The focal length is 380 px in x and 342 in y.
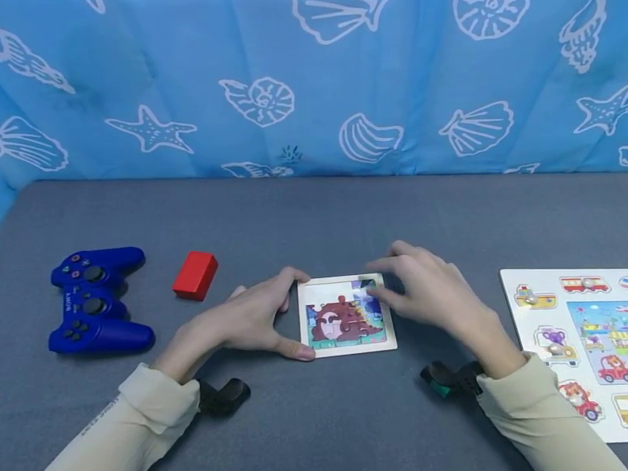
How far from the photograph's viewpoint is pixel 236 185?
2.010ft

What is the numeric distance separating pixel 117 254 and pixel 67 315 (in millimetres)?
89

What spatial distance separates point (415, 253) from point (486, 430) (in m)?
0.215

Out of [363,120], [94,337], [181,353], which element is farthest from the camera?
[363,120]

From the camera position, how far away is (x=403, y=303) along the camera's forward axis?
384 millimetres

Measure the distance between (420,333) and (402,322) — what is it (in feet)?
0.083

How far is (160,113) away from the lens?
508 millimetres

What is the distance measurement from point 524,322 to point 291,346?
11.04 inches

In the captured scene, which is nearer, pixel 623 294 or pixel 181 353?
pixel 181 353

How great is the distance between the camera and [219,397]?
37.7 centimetres

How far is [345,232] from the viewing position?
0.531 meters

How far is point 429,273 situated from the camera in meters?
0.365

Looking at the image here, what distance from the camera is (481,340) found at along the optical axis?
1.053 ft

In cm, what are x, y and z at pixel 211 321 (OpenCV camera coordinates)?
(-9.7, 9.2, 37.4)

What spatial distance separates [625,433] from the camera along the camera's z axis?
1.152 feet

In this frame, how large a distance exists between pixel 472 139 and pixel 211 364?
46.8cm

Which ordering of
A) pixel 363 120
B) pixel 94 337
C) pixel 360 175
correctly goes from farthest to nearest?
pixel 360 175 > pixel 363 120 > pixel 94 337

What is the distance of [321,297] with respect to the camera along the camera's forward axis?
47.4 centimetres

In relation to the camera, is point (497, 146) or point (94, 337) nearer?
point (94, 337)

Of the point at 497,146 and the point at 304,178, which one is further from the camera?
the point at 304,178

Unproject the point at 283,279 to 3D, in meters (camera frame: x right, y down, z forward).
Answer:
(-0.034, 0.057, 0.446)

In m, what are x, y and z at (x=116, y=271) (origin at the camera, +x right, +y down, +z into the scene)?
(-0.233, 0.048, 0.477)

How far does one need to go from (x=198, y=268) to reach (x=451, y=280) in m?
0.302
